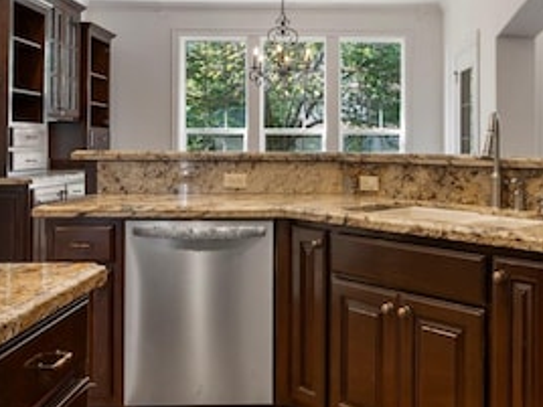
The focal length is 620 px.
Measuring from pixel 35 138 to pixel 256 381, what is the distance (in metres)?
3.38

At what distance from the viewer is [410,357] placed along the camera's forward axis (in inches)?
84.9

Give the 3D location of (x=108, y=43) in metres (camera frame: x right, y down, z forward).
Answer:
(-1.79, -1.80, 7.03)

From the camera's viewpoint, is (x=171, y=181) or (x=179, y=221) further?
(x=171, y=181)

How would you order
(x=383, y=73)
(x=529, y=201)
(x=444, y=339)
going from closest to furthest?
(x=444, y=339), (x=529, y=201), (x=383, y=73)

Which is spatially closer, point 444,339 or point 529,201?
point 444,339

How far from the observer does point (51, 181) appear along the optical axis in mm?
5021

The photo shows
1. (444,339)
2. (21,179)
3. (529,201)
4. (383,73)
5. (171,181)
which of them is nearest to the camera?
(444,339)

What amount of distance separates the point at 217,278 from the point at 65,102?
3790mm

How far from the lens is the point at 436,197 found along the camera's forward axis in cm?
282

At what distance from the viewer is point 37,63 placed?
17.8 feet

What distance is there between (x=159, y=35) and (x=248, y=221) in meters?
5.05

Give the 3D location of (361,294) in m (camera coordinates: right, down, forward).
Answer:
(0.34, 0.33, 2.32)

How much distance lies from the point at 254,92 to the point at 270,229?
4.73 metres

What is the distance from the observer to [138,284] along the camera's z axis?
2745 mm

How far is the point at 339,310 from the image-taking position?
2.42m

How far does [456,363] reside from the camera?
2.01 metres

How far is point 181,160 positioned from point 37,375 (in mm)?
2225

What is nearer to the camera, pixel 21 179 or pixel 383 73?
pixel 21 179

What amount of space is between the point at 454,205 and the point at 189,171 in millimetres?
1413

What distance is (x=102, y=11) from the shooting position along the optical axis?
7172mm

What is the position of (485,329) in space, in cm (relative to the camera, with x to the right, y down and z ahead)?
(67, 39, 192)

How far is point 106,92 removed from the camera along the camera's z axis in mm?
7055
